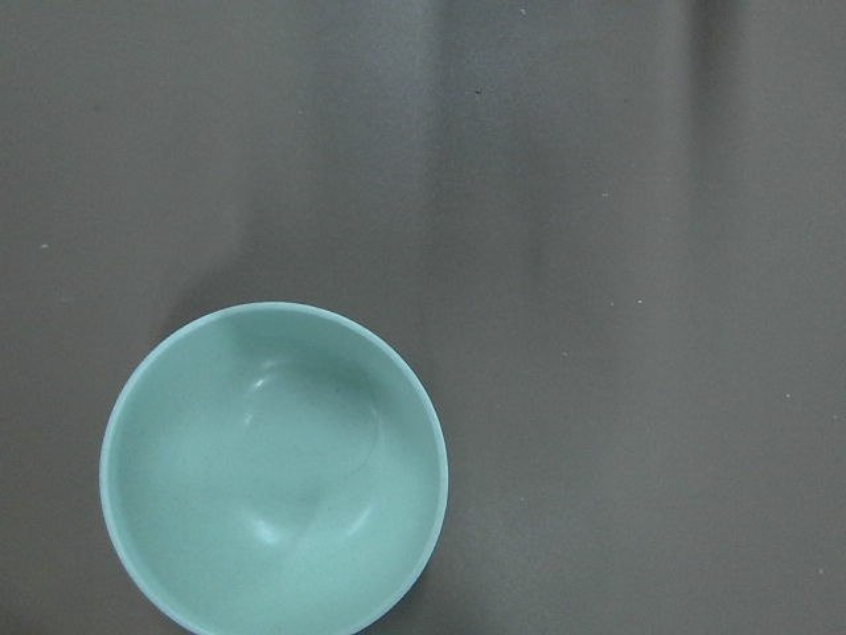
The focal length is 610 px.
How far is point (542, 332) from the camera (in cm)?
29.1
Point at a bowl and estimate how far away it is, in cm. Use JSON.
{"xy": [274, 455], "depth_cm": 28.7}
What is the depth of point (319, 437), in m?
0.29
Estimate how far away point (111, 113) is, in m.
0.29
